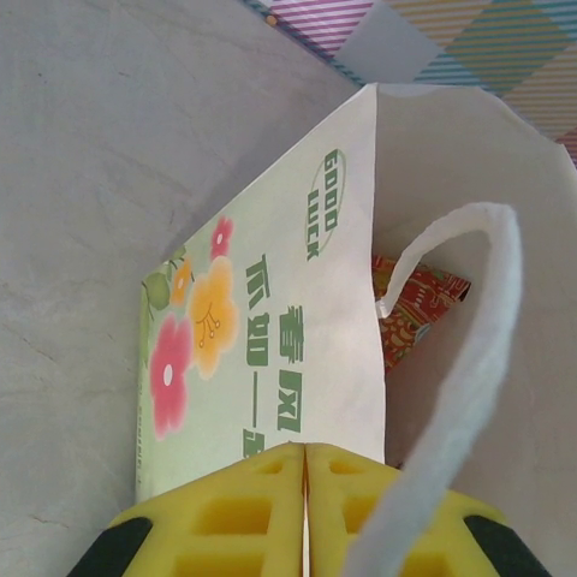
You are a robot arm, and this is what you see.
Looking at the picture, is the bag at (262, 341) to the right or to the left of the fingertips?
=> left
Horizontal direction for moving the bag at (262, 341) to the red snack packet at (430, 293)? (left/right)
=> right
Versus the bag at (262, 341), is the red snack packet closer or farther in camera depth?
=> farther
